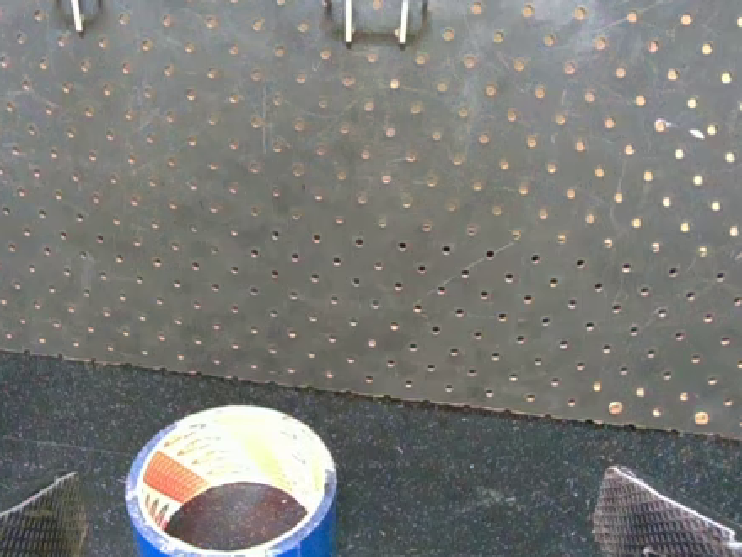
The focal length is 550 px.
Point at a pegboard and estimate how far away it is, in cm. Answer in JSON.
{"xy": [532, 211], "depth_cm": 31.3}
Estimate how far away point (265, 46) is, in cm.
30.6
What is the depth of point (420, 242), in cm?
33.0
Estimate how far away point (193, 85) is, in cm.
32.0
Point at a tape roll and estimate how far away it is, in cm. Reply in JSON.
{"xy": [238, 444], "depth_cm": 28.2}
